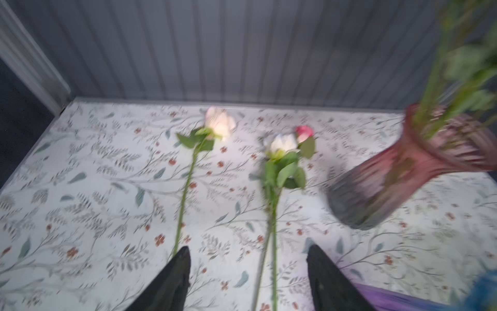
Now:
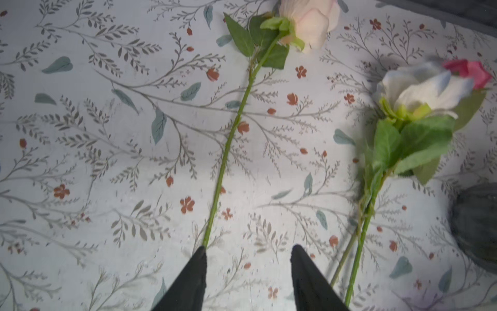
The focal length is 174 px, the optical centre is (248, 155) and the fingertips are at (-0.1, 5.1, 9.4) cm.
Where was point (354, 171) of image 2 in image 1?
[264, 193]
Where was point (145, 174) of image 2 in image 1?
[131, 227]
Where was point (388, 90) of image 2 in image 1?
[267, 147]
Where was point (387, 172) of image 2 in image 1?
[275, 186]
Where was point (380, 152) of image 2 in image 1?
[269, 177]
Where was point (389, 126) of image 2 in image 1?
[270, 163]
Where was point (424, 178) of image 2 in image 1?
[303, 186]
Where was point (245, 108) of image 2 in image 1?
[193, 174]
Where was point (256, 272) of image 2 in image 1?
[211, 273]
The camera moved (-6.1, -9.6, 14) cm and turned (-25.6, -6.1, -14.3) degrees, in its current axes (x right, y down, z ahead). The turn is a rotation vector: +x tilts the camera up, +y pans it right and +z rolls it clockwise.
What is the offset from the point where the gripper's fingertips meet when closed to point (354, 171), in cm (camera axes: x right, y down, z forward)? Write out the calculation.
Same point in image 1: (264, 193)
Lens distortion: small
Without the rotation = (264, 193) rotated by (25.6, 6.1, 14.3) degrees = (283, 120)
Parallax in x = 283 - 354 = -71 px
Pixels from centre = 283 - 248 = 35 px
Depth = (focal length * move right - pixels from centre * move ahead) / parallax = (174 * (-6.1) - 35 * 14) / (-71) = (-1061.4 - 490) / (-71) = -1551.4 / (-71) = 21.9 cm
Right of the camera = (x - centre x) * depth / focal length = (354 - 248) * 21.9 / 174 = 13.3 cm
Down from the camera = (y - centre y) * depth / focal length = (171 - 155) * 21.9 / 174 = 2.0 cm
Offset = (right, down, depth) - fingertips = (13.3, 2.0, 21.9) - (-0.1, 5.1, 9.4) = (13.4, -3.1, 12.5) cm
Would closing now pinch that exact spot? no
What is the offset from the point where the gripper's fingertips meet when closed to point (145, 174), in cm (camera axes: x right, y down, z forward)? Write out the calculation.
Same point in image 1: (131, 227)
Lens distortion: small, but non-square pixels can throw off triangulation
Depth: about 19.2 cm
Right of the camera: about -11.5 cm
Down from the camera: about 1.9 cm
Offset = (right, down, depth) - fingertips = (-11.5, 1.9, 19.2) - (-0.1, 5.1, 9.4) = (-11.4, -3.2, 9.8) cm
Would closing now pinch that exact spot? no
